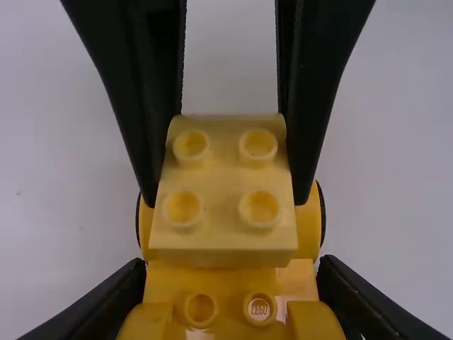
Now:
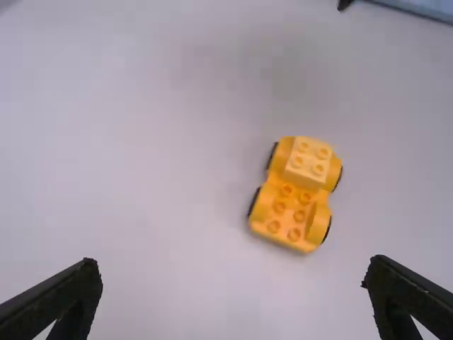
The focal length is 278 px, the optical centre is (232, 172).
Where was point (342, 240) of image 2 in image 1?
out of view
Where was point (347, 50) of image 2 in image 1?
out of view
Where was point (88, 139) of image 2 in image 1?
out of view
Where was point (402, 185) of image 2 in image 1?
[432, 169]
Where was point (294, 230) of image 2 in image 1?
out of view
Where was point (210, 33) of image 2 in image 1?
[24, 22]
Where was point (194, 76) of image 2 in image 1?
out of view
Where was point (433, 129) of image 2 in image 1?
[426, 59]
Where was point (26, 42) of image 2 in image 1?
out of view
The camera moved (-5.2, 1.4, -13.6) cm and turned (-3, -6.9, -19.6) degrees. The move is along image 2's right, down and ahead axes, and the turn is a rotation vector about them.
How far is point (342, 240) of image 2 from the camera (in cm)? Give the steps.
In image 1: out of view, so can't triangulate
Depth ~ 22.3 cm
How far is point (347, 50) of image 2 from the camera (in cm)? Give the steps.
In image 1: out of view, so can't triangulate
Depth ~ 34.4 cm
